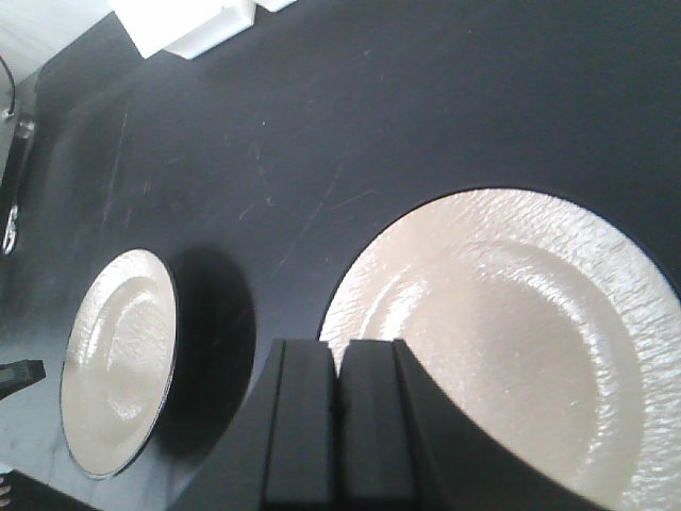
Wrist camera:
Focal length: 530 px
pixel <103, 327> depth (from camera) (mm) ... 582
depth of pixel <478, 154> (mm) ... 367
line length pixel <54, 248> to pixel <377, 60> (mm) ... 599
